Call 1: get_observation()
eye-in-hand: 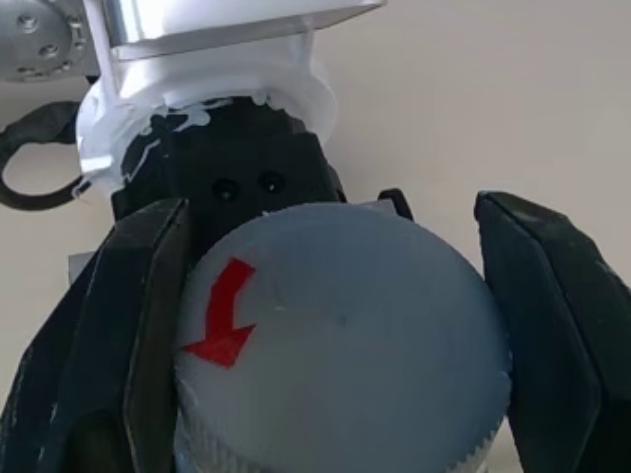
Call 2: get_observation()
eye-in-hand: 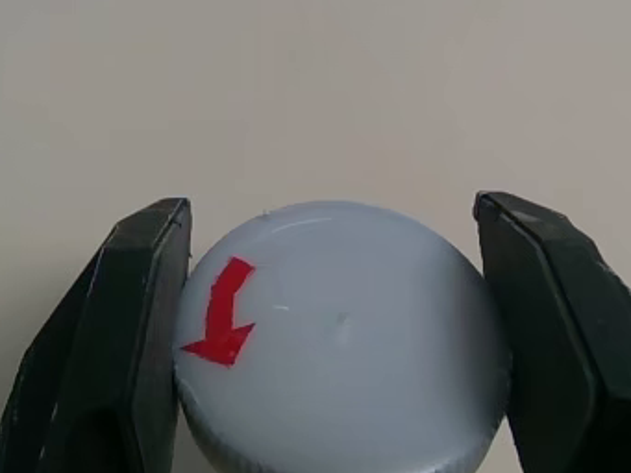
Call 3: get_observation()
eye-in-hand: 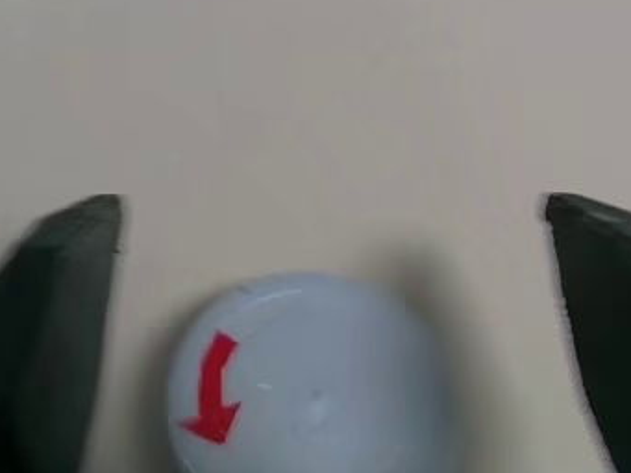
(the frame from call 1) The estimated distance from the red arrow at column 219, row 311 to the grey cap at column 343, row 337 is 2 cm.
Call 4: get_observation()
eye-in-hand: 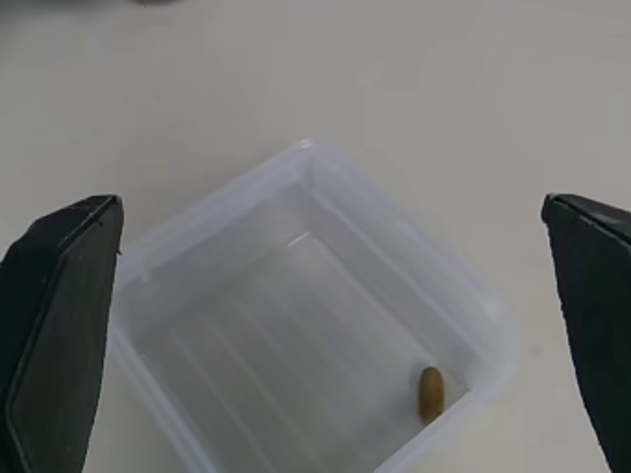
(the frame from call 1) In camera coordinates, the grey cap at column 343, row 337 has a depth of 10 cm.
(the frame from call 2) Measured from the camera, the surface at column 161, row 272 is 10 cm away.
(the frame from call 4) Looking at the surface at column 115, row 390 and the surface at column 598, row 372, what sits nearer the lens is the surface at column 598, row 372.
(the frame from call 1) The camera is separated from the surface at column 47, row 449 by 7 cm.
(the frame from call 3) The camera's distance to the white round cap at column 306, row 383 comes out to 15 cm.
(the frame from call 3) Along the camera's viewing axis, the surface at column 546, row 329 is 16 cm out.
